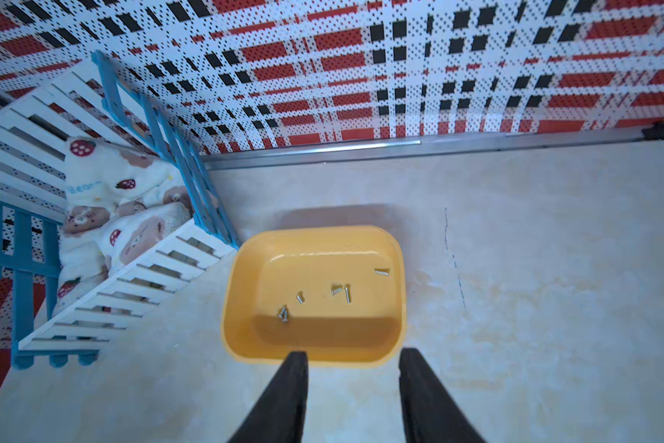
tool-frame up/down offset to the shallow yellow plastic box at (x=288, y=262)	Down 15.1 cm
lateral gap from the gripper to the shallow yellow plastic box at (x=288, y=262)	Left 10.3 cm
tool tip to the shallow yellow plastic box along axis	28.8 cm
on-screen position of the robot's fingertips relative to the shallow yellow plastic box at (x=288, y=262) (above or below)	Below
